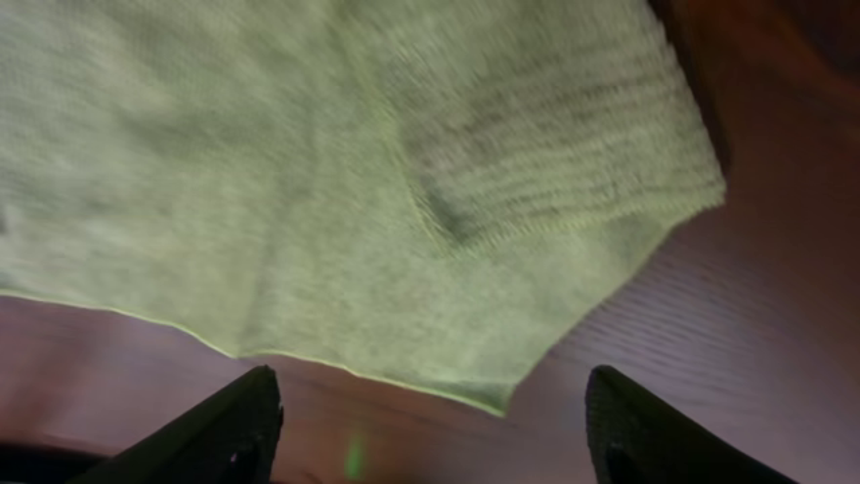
Which way is the cloth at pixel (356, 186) from the fingertips, left or right, and how far, in m?
left 0.028
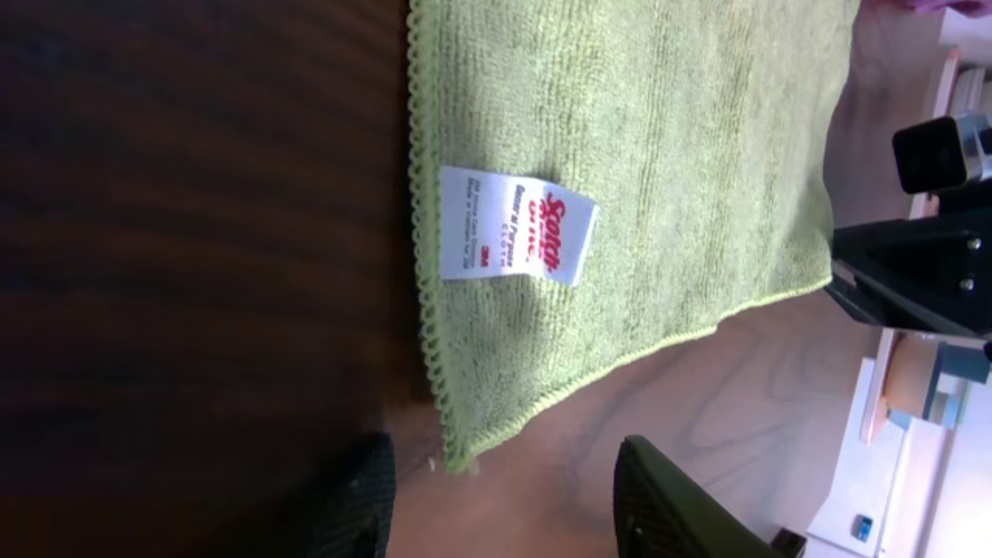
Which way is the white tag from the fingertips, left or right, and how far, in m?
right 0.005
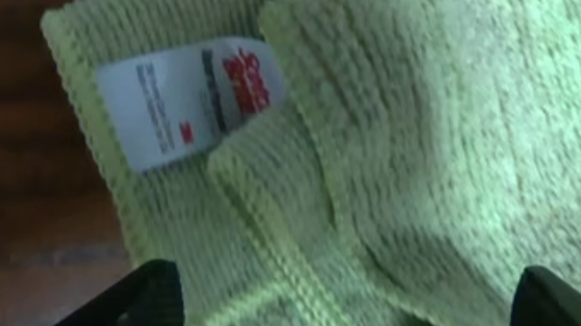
Which way is the white tag from the fingertips, left or right, and how far, in m?
left 0.029
